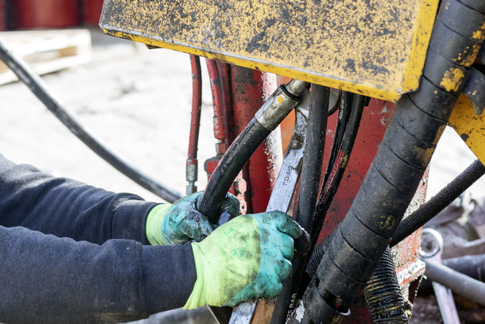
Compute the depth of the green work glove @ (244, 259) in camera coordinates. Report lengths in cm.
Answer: 91.3 cm
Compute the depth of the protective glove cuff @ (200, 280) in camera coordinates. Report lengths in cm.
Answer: 91.0 cm
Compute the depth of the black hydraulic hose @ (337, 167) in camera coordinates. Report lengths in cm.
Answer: 95.5 cm
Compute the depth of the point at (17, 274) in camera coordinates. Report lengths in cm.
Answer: 88.0 cm
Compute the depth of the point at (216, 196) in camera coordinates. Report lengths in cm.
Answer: 101.7 cm
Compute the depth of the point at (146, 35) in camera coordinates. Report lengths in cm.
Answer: 88.3 cm
